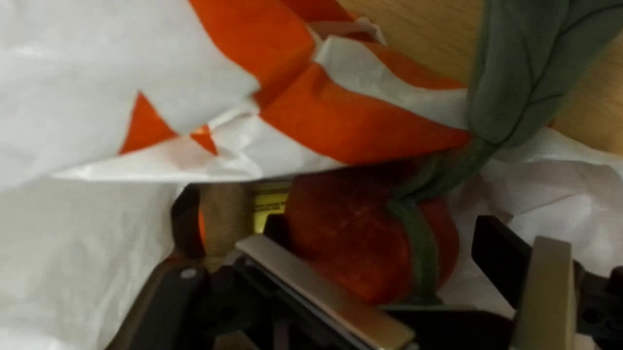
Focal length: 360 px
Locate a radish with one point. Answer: 360,233
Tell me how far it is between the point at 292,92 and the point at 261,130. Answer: ~1.6 centimeters.
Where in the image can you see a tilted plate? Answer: I don't see any tilted plate in this image.
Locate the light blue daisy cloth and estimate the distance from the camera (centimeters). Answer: I can't see the light blue daisy cloth here.
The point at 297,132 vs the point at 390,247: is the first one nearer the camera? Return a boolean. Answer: True
